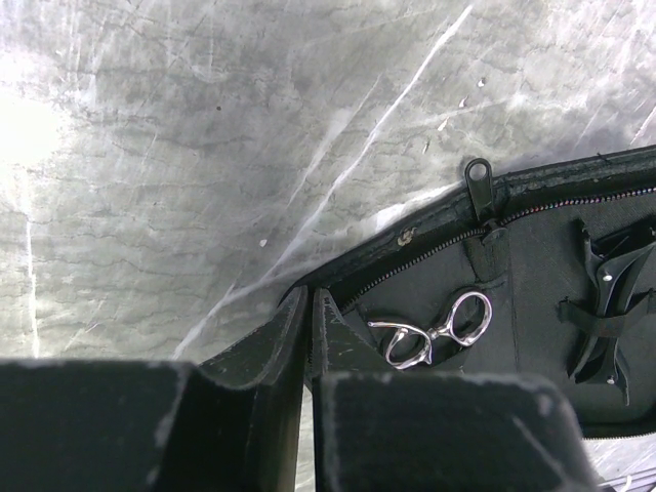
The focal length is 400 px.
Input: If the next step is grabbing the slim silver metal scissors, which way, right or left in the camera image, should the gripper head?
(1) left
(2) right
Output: (2) right
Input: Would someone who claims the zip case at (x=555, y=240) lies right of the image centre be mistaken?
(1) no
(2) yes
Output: (1) no
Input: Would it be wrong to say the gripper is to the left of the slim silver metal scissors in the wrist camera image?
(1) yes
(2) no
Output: (2) no
